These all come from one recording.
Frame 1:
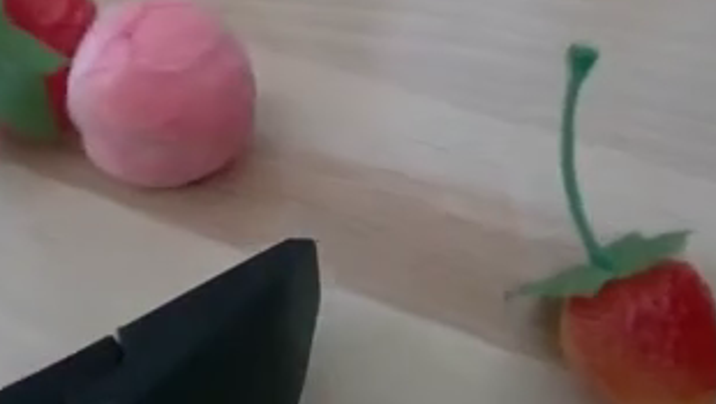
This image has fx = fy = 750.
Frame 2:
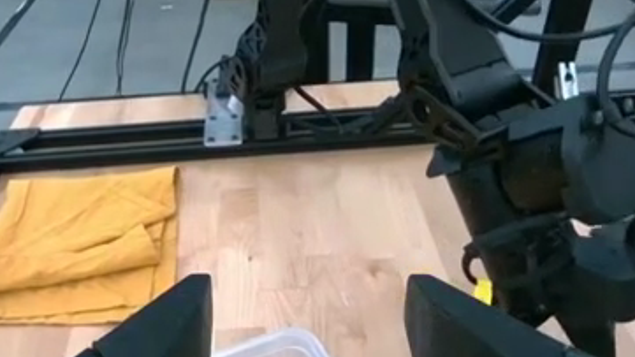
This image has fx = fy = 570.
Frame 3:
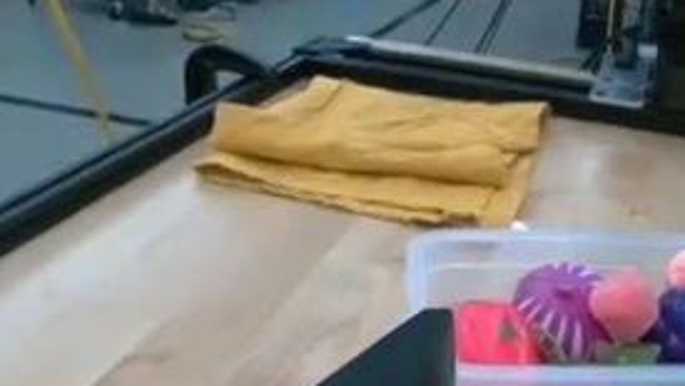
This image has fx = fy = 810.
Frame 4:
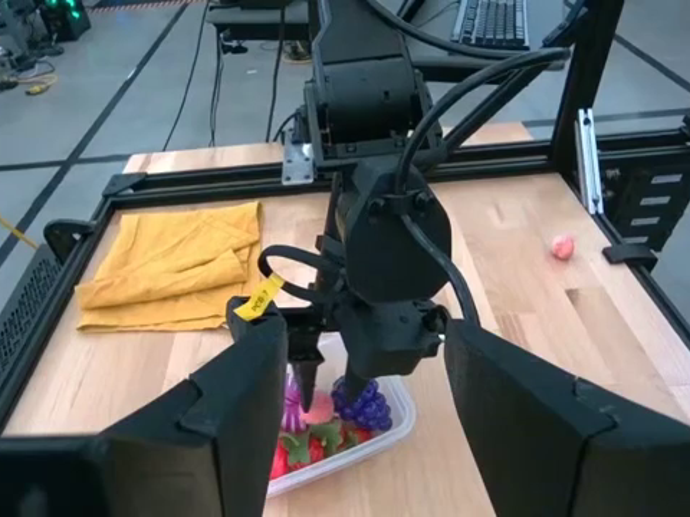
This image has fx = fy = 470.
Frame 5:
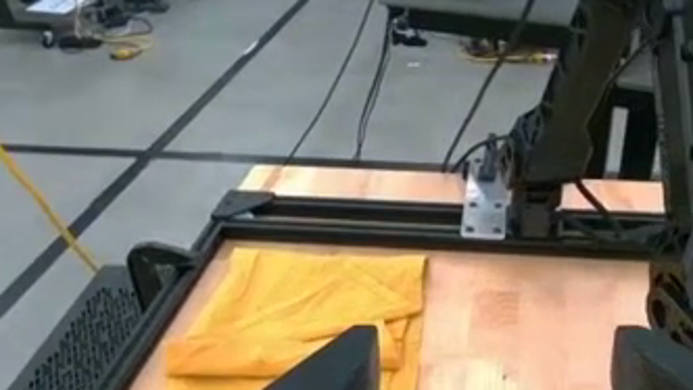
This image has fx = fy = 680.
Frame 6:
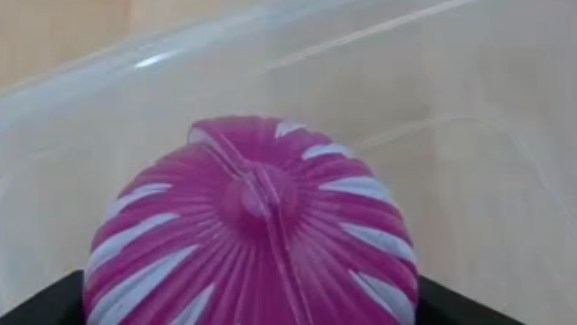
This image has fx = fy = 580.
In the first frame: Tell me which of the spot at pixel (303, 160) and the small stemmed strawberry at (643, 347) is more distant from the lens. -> The spot at pixel (303, 160)
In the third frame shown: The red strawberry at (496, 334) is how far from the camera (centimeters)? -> 33.4 cm
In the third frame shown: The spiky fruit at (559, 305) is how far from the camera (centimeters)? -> 35.9 cm
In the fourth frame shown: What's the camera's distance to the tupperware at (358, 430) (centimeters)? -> 42.9 cm
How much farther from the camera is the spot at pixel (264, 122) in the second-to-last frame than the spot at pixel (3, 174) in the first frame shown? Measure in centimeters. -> 311.8 cm
